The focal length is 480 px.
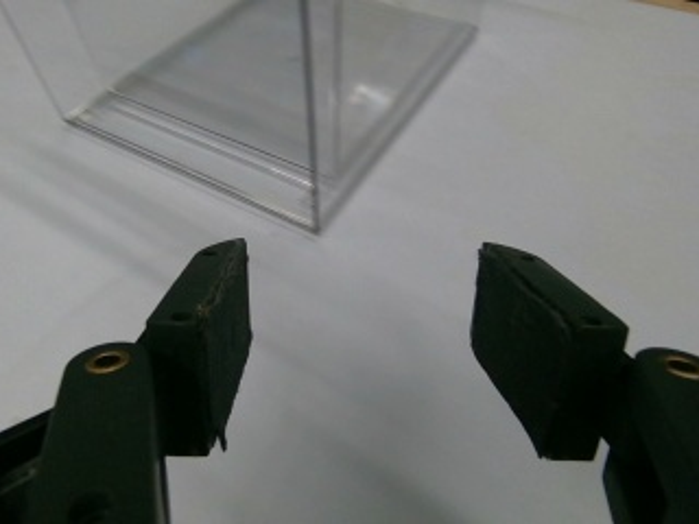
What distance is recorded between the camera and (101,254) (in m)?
0.192

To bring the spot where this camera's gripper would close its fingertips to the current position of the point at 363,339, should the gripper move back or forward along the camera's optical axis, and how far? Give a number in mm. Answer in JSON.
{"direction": "forward", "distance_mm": 60}

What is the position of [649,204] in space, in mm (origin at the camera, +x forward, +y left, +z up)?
(212, -129, 25)

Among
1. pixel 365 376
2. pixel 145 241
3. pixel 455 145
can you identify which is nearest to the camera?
pixel 365 376

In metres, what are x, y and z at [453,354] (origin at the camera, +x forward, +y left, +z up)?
(0.170, -0.036, -0.033)

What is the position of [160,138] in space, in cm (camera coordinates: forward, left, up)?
(23.6, 9.6, 6.3)

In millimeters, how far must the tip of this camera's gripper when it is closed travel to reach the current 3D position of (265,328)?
72

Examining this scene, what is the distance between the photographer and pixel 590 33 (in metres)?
0.294

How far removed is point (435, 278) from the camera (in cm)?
18.8

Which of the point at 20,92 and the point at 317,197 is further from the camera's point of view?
the point at 20,92

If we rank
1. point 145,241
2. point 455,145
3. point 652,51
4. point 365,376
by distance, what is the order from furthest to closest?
point 652,51 → point 455,145 → point 145,241 → point 365,376

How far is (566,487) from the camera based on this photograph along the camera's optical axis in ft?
0.473

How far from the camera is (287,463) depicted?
14.6cm

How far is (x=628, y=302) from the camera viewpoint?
183mm

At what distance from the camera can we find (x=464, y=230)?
202mm

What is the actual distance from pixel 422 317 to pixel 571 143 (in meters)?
0.125

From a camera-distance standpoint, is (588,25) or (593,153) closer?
(593,153)

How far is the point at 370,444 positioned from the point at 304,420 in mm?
22

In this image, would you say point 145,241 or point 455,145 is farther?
point 455,145

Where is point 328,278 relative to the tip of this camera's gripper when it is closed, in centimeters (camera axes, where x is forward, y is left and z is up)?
(7.5, 1.1, 0.0)

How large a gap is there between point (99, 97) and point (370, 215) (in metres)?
0.172

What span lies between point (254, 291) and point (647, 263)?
6.12 inches

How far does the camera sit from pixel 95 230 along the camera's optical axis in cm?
19.9

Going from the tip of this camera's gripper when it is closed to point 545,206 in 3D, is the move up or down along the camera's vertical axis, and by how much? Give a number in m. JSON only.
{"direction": "up", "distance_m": 0.031}

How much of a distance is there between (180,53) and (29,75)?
9.1 centimetres

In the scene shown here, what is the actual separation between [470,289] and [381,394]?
0.055m

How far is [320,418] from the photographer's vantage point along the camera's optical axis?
0.155 metres
